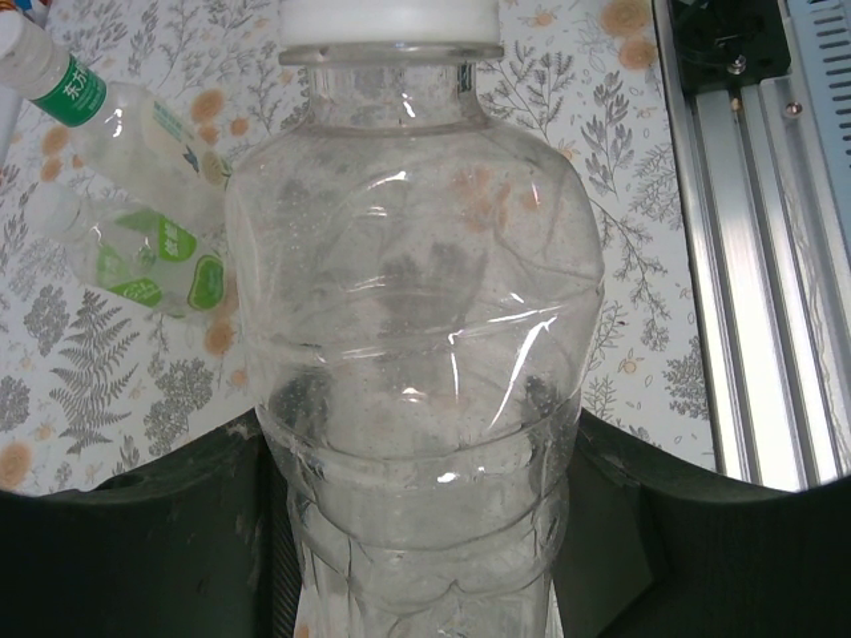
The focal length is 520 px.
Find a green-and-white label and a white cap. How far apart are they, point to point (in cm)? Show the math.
Green-and-white label: pixel (77, 96), depth ≈ 33.2 cm
White cap: pixel (55, 206), depth ≈ 31.0 cm
Difference in the image plane ≈ 7.6 cm
Depth difference = 33.2 - 31.0 = 2.2 cm
Total distance = sqrt(difference in the image plane^2 + depth difference^2) = sqrt(7.6^2 + 2.2^2) = 7.9 cm
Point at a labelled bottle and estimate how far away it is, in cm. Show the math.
Location: (128, 251)
Edge pixels: (26, 209), (223, 286)
Size in the image = sqrt((223 - 26)^2 + (286 - 209)^2) = 212 px
Physical size ≈ 14.1 cm
Distance = focal length * physical size / size in the image = 520 * 14.1 / 212 = 34.6 cm
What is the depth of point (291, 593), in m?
0.118
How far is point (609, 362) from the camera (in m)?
0.350
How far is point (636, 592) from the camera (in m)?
0.070
